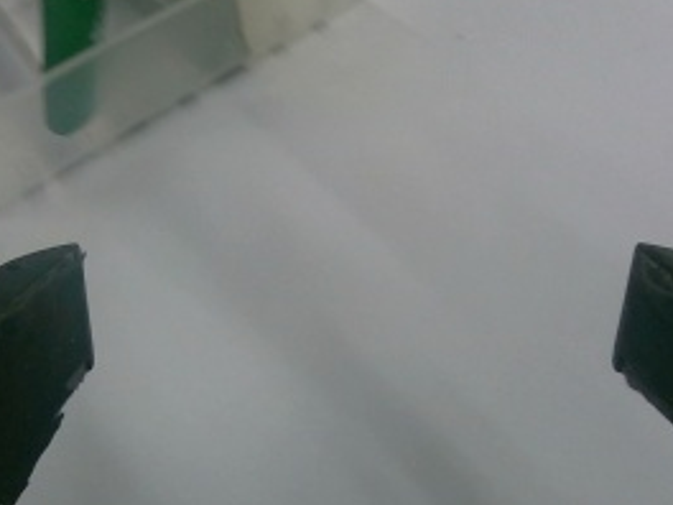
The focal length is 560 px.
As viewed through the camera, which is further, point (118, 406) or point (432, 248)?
point (432, 248)

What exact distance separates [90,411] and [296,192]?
0.105 m

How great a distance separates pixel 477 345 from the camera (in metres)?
0.182

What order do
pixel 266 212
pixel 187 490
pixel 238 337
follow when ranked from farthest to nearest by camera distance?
pixel 266 212 → pixel 238 337 → pixel 187 490

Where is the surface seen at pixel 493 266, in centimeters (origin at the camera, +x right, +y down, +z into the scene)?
(5.4, 0.5, 19.6)

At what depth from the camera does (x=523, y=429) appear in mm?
168

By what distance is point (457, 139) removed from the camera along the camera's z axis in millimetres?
226

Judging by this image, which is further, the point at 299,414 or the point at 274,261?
the point at 274,261

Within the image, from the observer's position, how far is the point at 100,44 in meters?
0.184

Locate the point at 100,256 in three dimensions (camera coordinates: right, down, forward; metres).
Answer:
(-0.087, 0.001, 0.200)

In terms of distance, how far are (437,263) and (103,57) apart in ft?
0.452

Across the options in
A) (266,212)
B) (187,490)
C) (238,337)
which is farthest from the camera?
(266,212)

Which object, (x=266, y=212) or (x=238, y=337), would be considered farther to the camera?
(x=266, y=212)

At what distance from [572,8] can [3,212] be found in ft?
0.889

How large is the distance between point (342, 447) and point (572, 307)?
3.47 inches

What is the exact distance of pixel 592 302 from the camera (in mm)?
189

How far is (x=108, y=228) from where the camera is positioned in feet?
0.677

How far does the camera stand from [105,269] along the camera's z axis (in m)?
0.198

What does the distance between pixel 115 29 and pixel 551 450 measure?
0.261 m

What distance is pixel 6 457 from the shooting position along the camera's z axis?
0.216 ft

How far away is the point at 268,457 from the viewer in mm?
164

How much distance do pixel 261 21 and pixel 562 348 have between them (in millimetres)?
172

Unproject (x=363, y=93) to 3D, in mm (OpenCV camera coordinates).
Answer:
(11, -70, 240)
